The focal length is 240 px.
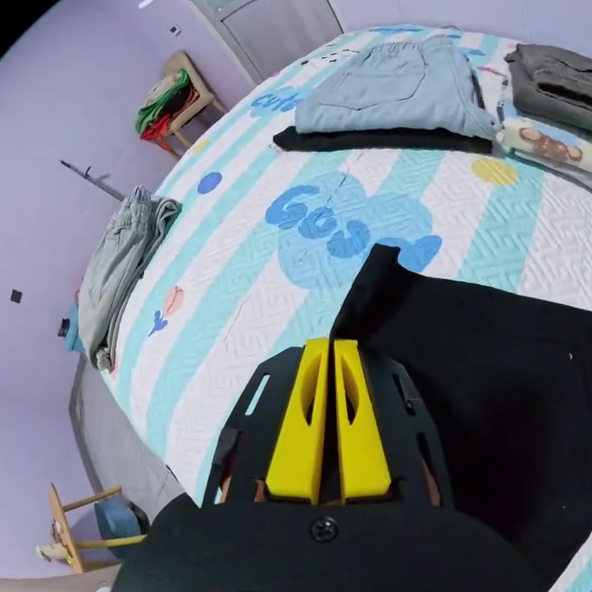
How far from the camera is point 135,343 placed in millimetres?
363

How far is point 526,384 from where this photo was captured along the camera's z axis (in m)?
0.13

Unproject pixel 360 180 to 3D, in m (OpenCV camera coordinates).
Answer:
(0.080, -0.156, 0.304)

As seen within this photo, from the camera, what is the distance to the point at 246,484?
0.172 feet

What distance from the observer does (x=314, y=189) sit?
0.33 metres

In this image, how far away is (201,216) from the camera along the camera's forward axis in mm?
423

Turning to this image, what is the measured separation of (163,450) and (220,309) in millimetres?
211

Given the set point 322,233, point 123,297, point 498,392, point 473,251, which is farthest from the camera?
point 123,297

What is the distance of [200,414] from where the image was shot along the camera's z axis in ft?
0.83

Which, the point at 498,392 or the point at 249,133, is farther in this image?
the point at 249,133

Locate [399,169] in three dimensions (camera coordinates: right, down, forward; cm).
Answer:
(12.8, -17.1, 28.4)

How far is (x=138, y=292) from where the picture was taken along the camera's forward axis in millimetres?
418

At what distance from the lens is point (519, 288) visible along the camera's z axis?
16.5cm

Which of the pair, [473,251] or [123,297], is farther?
[123,297]

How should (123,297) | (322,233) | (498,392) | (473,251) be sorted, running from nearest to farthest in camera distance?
(498,392) < (473,251) < (322,233) < (123,297)

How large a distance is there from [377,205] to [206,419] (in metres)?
0.32

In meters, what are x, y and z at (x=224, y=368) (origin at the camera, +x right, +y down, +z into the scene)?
(-0.083, 0.080, 0.265)

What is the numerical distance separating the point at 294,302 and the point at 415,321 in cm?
12.8

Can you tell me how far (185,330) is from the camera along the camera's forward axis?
0.32m

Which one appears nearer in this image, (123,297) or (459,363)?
(459,363)

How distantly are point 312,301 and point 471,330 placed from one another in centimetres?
15.8

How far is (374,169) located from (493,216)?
0.16 meters

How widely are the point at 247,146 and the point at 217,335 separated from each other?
0.41 metres
